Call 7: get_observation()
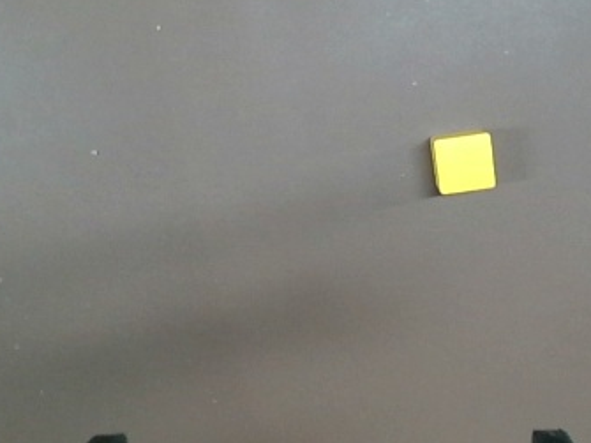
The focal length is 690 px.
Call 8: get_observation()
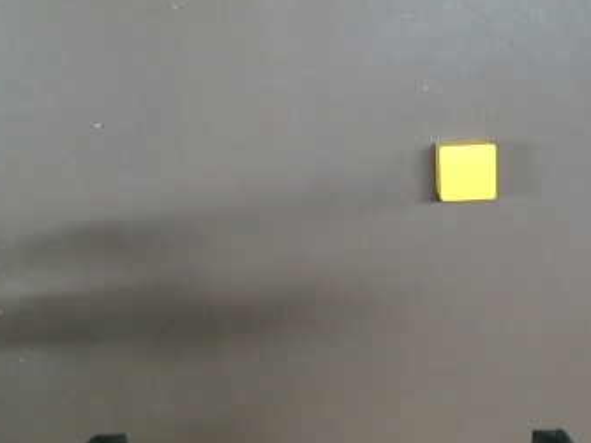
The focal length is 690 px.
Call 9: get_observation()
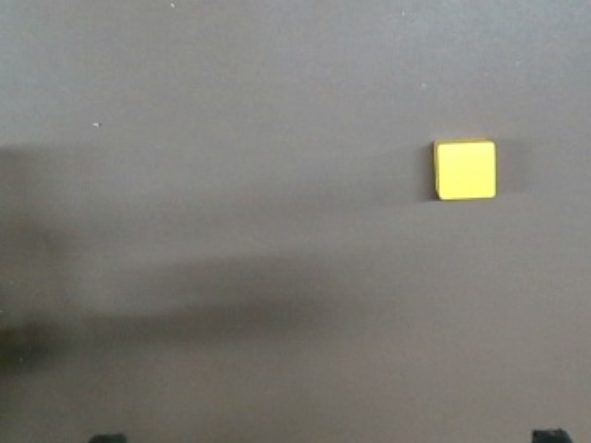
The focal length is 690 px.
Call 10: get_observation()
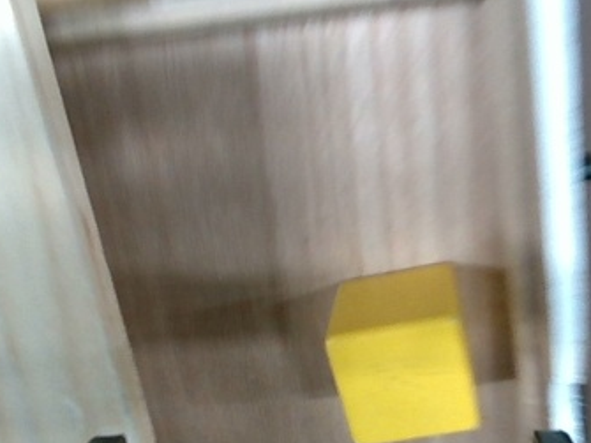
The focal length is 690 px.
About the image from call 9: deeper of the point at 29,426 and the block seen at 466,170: the point at 29,426
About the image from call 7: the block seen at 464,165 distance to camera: 59.5 centimeters
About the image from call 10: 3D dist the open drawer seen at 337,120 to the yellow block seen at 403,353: 9.2 centimeters
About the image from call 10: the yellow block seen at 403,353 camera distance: 24.8 centimeters
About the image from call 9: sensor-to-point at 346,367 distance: 69.5 centimeters
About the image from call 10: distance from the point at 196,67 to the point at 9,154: 8.2 centimeters
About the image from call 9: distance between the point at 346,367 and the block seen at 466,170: 24.0 centimeters
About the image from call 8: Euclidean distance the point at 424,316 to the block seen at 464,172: 16.1 centimeters
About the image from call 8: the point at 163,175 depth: 68.1 centimeters
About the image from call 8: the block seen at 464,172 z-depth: 59.4 centimeters
